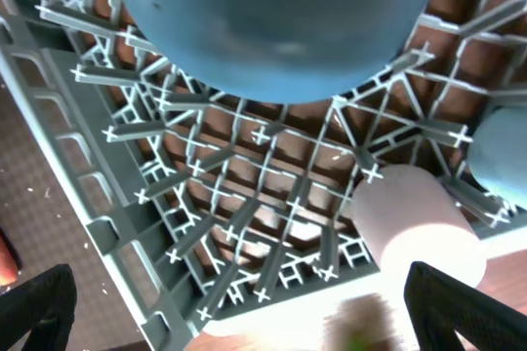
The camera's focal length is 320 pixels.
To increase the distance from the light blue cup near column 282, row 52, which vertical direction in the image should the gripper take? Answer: Down
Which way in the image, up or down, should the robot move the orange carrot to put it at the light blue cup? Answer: Up
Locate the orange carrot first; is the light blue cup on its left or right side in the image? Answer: Right
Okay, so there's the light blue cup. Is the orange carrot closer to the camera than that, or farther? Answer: Farther
